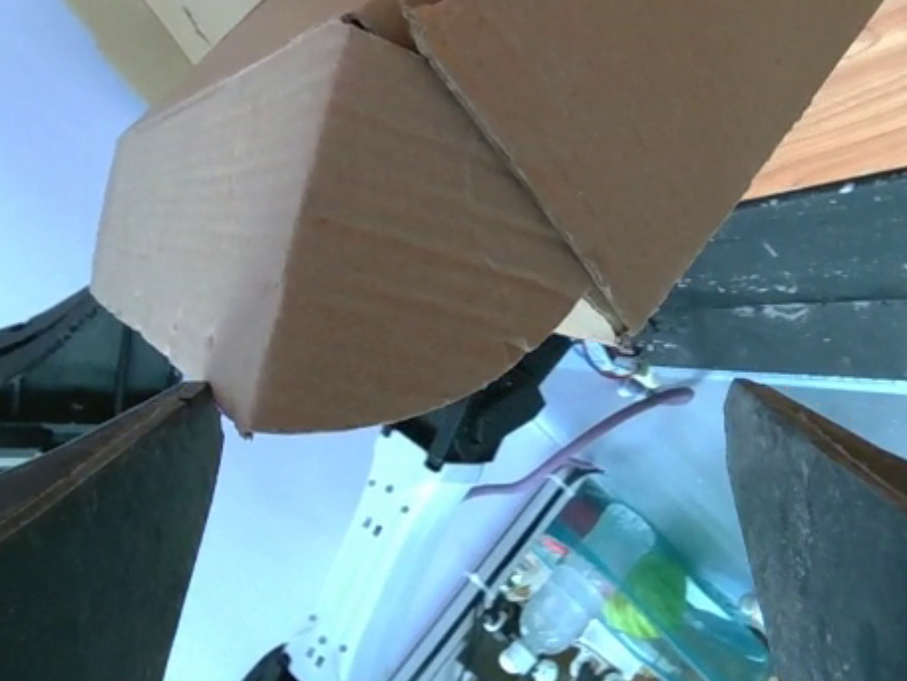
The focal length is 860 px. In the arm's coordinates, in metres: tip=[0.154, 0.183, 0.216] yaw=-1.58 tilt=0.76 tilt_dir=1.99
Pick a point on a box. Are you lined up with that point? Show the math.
Box: pixel (454, 150)
Where the gripper would land if it went straight down: above the image
Gap right in the image: about -0.010 m
Gap up in the image: about 0.044 m (measured parallel to the ground, though from here the point appears below the landing spot)
Image right, in the arm's axes = (cos(yaw), sin(yaw)) = (cos(-1.58), sin(-1.58)) = (-0.009, -1.000)
Image up, in the arm's axes = (-sin(yaw), cos(yaw)) = (1.000, -0.009)
Move = gap right * image right + gap up * image up = -0.010 * (-0.009, -1.000) + 0.044 * (1.000, -0.009) = (0.044, 0.010) m
Target = tip + move = (0.154, 0.183) + (0.044, 0.010) = (0.198, 0.193) m
Length of the move = sqrt(0.044^2 + 0.010^2) = 0.045 m
Lined up (within 0.02 m)? 0.045 >= 0.02, so no
